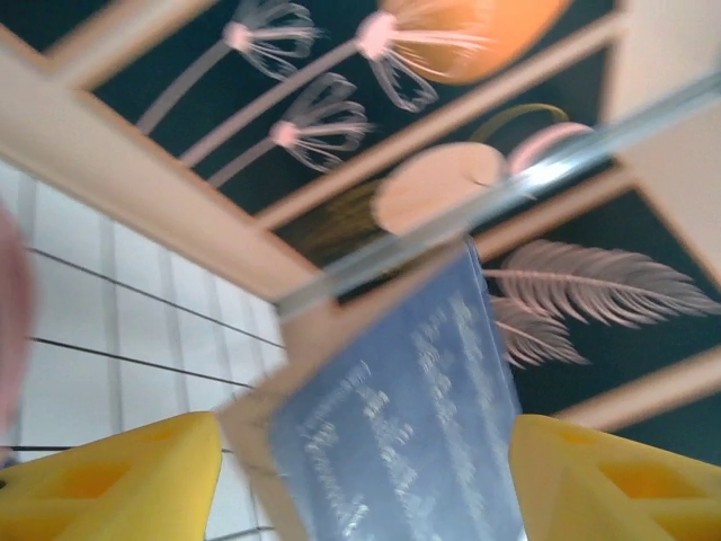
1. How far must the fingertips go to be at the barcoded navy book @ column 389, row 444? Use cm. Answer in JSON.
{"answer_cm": 5.7}
